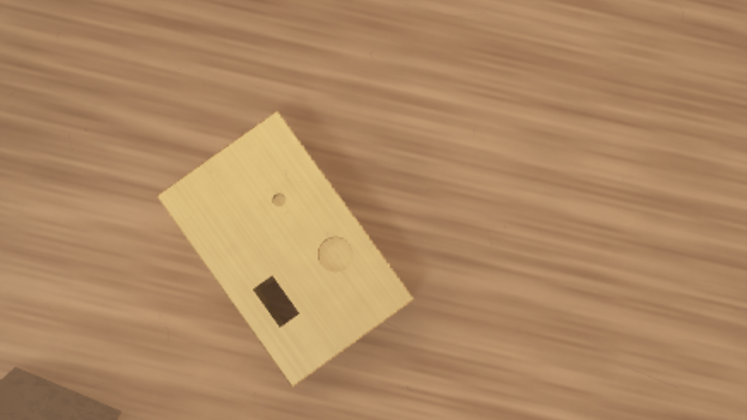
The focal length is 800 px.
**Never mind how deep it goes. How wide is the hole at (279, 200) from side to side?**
~5 mm

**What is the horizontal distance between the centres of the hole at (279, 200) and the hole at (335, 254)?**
~27 mm

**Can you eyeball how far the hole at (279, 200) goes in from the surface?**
~3 mm

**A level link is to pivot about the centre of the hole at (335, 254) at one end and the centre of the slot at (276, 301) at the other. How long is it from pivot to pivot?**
~26 mm

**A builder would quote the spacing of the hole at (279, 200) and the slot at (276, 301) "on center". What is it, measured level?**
~35 mm

